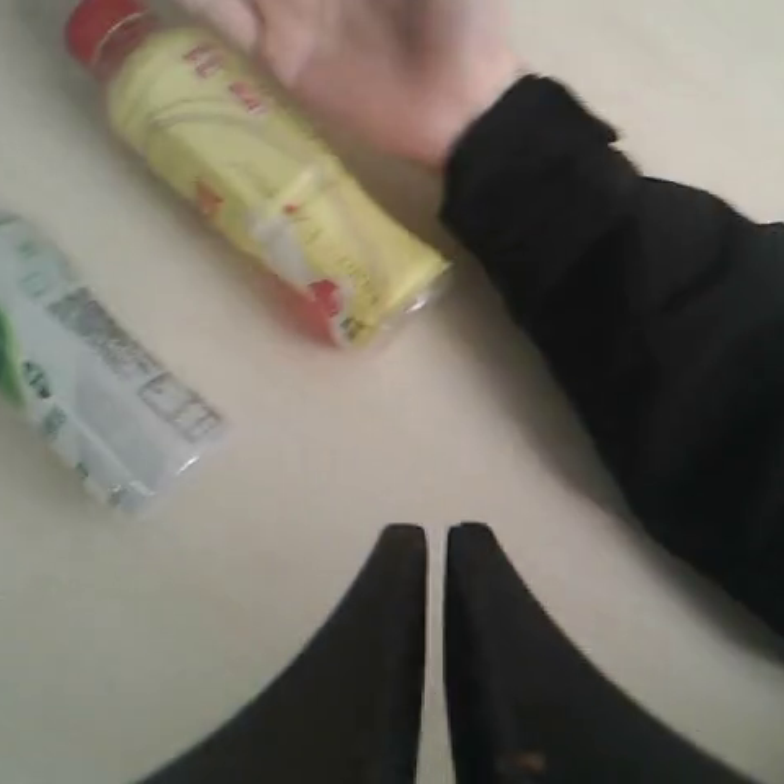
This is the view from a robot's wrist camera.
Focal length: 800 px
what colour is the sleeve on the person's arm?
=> black
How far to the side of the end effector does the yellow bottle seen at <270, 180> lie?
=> 6.8 centimetres left, approximately.
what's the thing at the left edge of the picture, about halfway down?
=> it's a bottle with a pale, whitish label, partly cut off by the edge.
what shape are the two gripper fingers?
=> they're wide at the base and taper to narrow, blunt tips.
